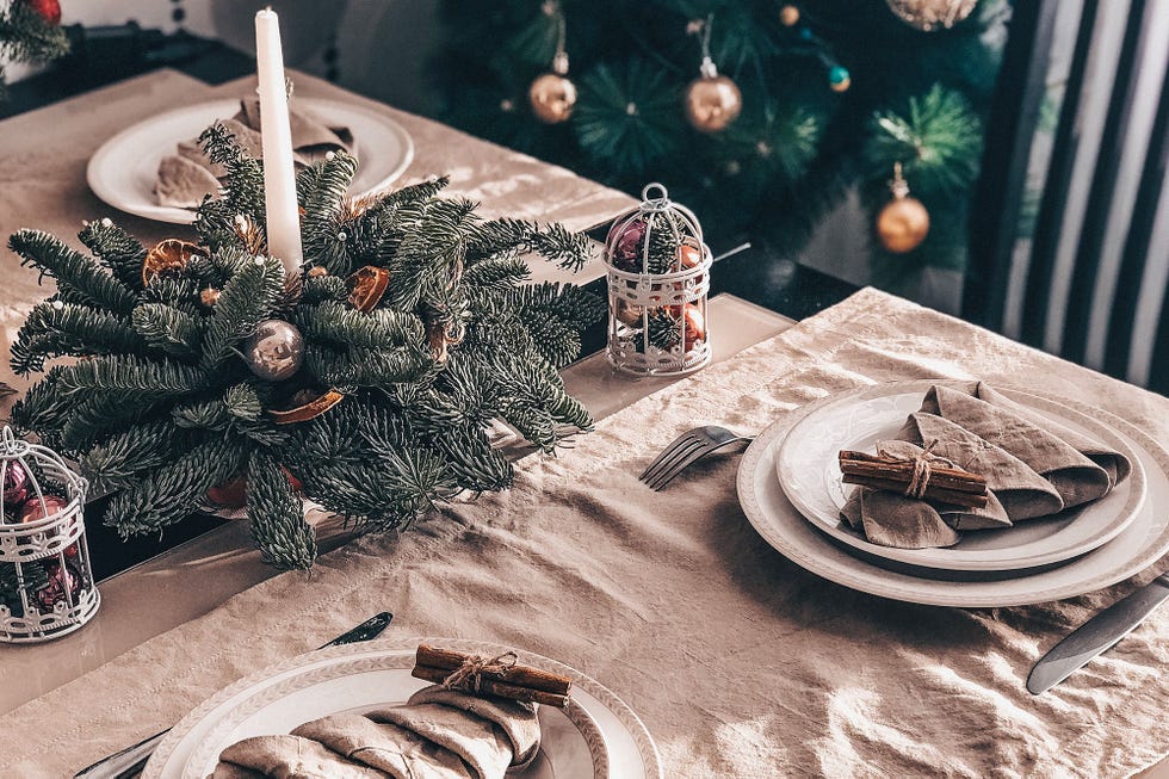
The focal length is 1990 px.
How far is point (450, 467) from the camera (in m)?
1.25
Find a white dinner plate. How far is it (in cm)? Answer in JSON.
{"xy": [976, 545], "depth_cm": 118.4}
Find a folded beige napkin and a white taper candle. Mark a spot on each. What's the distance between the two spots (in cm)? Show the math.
Folded beige napkin: pixel (994, 453), depth ≈ 121.5 cm
White taper candle: pixel (277, 144), depth ≈ 123.4 cm
Gap across the image ≈ 47.9 cm
Depth gap = 123.4 - 121.5 = 1.9 cm
Total distance = sqrt(gap across the image^2 + depth gap^2) = sqrt(47.9^2 + 1.9^2) = 47.9 cm
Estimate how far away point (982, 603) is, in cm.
114.3
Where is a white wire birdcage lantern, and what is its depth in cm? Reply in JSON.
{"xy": [657, 289], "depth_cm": 139.8}
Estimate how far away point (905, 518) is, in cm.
118.0
